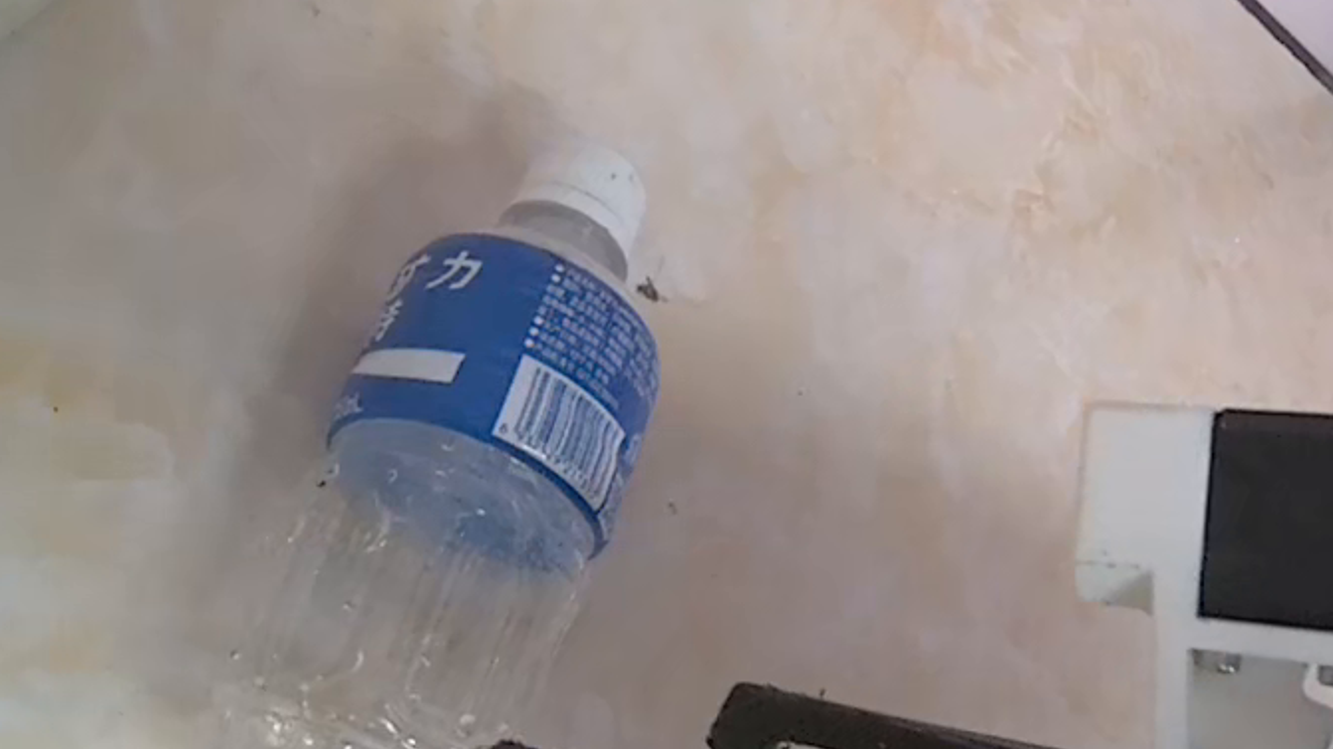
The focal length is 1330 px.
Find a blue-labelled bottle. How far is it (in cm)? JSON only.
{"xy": [491, 418], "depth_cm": 26.6}
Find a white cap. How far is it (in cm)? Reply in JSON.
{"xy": [583, 177], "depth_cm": 31.5}
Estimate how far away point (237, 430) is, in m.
0.291
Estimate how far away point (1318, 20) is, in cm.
84.4
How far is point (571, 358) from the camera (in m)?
0.279
